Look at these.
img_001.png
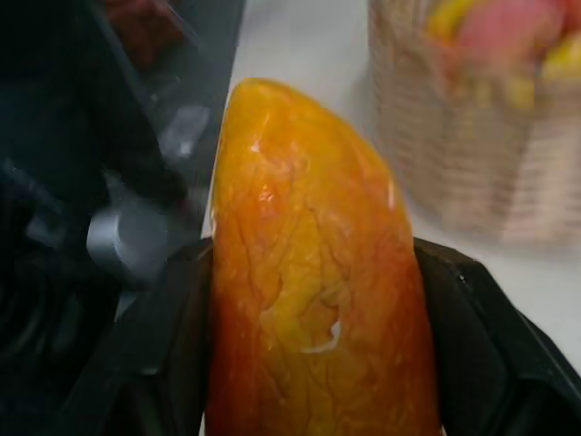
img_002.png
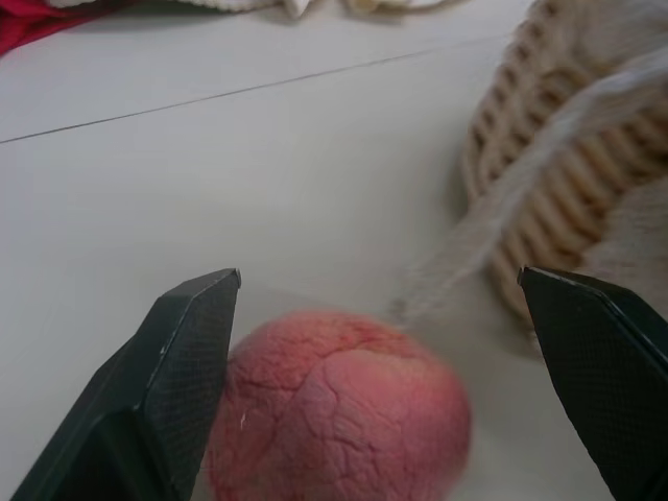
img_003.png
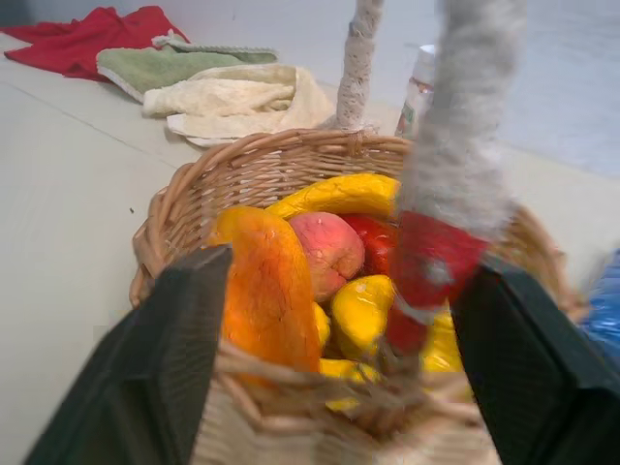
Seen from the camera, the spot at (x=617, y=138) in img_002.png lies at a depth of 3.8 inches.
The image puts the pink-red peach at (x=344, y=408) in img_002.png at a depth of 3.1 inches.
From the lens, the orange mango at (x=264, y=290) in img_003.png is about 6.7 inches away.
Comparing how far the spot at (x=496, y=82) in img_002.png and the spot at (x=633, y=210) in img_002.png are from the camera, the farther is the spot at (x=496, y=82) in img_002.png.
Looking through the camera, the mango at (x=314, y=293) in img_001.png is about 2.7 inches away.
